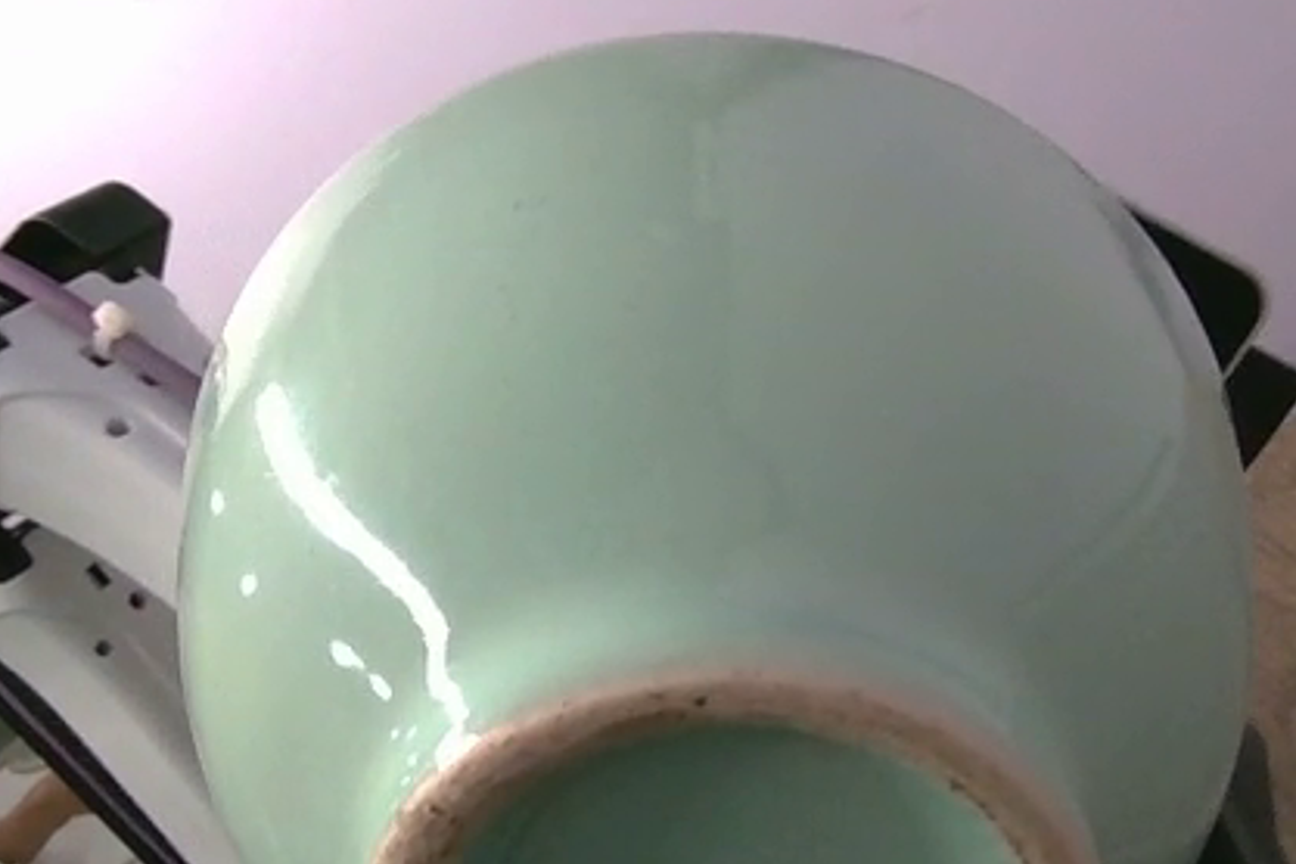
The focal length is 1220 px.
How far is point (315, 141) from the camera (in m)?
0.686
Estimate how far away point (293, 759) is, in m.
0.094
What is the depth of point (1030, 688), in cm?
8.7
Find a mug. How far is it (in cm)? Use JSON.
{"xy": [716, 576], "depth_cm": 8.0}
